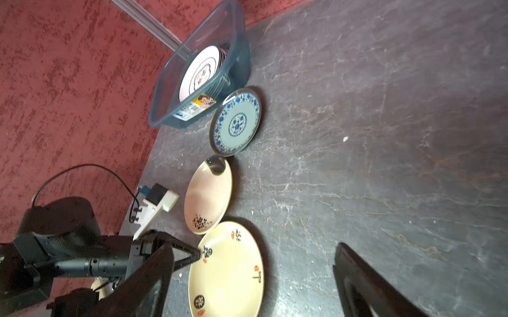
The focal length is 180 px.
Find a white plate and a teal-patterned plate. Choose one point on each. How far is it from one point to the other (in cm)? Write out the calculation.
White plate: pixel (200, 74), depth ≈ 51.2 cm
Teal-patterned plate: pixel (236, 123), depth ≈ 40.2 cm
Gap in the image plane ≈ 18.7 cm
Depth gap = 51.2 - 40.2 = 11.0 cm
Straight-line distance = √(gap in the image plane² + depth gap²) = √(18.7² + 11.0²) = 21.7 cm
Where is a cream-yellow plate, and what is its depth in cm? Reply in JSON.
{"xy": [228, 274], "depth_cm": 29.8}
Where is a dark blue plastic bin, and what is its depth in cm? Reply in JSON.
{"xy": [236, 33], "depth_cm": 35.8}
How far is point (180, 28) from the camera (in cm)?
65.1
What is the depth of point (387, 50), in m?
0.248
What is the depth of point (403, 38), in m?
0.240
